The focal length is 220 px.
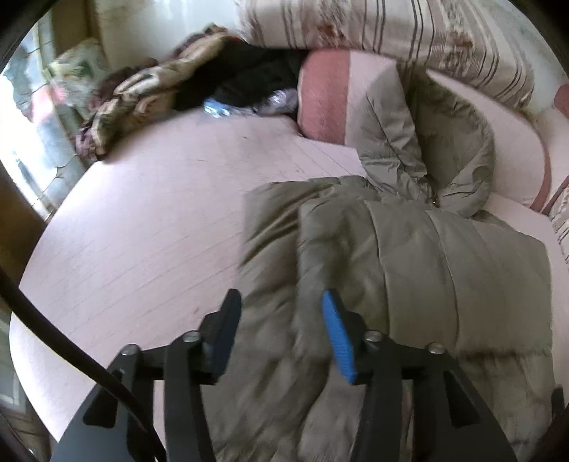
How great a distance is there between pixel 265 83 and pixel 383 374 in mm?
555

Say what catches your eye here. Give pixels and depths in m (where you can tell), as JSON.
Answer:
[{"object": "pink sofa seat", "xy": [142, 227], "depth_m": 0.278}, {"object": "large olive-grey puffer jacket", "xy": [408, 267]}]

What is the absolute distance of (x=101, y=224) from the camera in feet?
0.937

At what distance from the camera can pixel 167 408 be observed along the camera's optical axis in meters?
0.041

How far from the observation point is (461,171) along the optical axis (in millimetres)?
256

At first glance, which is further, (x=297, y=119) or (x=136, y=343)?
(x=297, y=119)

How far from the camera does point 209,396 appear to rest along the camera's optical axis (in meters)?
0.131

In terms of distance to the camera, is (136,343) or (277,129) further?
(277,129)

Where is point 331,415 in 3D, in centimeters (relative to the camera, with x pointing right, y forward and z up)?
(3.8, 12.6, -14.0)

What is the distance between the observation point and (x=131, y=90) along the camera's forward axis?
374 mm

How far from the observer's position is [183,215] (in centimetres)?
28.8

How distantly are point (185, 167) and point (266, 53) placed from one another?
0.364 m

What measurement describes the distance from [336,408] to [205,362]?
131mm

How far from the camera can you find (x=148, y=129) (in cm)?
44.3

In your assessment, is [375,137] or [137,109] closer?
[375,137]

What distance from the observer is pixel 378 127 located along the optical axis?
0.237 metres

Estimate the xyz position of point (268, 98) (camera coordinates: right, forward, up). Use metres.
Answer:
(-0.035, 0.429, 0.322)

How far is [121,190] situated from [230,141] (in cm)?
23.8
